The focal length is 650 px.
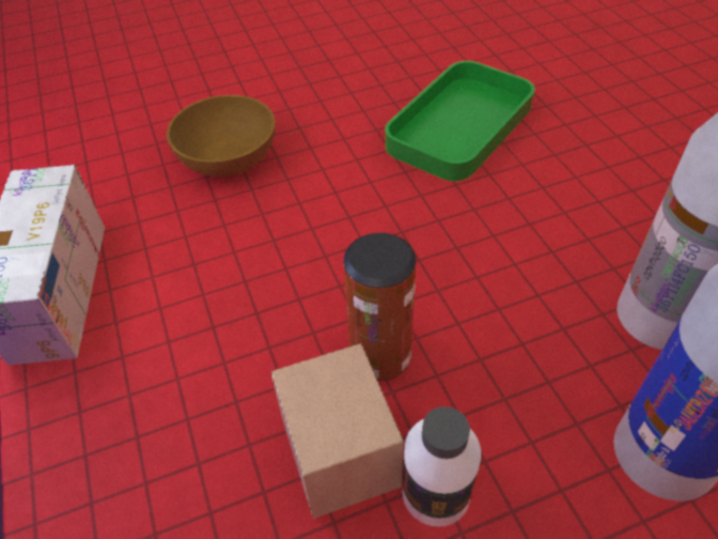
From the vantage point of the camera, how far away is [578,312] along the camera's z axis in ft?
1.956

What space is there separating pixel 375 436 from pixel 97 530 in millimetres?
225

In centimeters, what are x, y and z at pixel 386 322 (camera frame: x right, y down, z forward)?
(2.0, 4.0, 48.8)

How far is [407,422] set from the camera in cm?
53.0

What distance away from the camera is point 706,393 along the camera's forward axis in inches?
15.22

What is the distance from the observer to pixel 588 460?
0.505m

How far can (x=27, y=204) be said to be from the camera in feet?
1.920

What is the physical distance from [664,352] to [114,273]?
19.53 inches

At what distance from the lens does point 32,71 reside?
2.919 ft

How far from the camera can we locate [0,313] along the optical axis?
52.2 cm

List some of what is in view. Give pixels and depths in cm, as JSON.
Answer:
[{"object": "box", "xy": [339, 429], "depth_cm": 44.2}, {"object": "bowl", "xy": [222, 135], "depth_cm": 77.0}]

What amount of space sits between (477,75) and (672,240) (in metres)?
0.416

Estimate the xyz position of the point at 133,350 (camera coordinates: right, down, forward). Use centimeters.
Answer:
(-20.4, 7.3, 58.4)

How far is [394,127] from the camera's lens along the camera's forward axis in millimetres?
759
